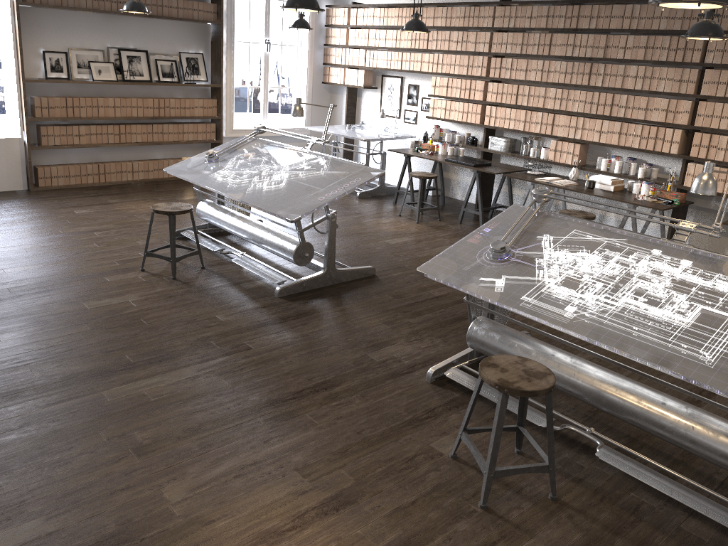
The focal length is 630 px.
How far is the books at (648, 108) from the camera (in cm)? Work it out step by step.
Endpoints: (649, 96), (644, 119)
Actual size ≈ 22.0 cm
Size in pixels = sqrt((649 - 644)^2 + (119 - 96)^2) = 24 px
Depth = focal length * actual size / size in pixels = 630 * 22.0 / 24 = 577.5 cm
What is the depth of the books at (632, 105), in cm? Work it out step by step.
Endpoints: (634, 96), (629, 118)
Actual size ≈ 21.9 cm
Size in pixels = sqrt((634 - 629)^2 + (118 - 96)^2) = 23 px
Depth = focal length * actual size / size in pixels = 630 * 21.9 / 23 = 599.9 cm
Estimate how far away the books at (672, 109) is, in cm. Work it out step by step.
Endpoints: (674, 99), (669, 122)
Actual size ≈ 22.7 cm
Size in pixels = sqrt((674 - 669)^2 + (122 - 99)^2) = 24 px
Depth = focal length * actual size / size in pixels = 630 * 22.7 / 24 = 595.9 cm
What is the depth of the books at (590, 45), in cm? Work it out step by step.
Endpoints: (591, 34), (588, 57)
Actual size ≈ 23.5 cm
Size in pixels = sqrt((591 - 588)^2 + (57 - 34)^2) = 23 px
Depth = focal length * actual size / size in pixels = 630 * 23.5 / 23 = 643.7 cm
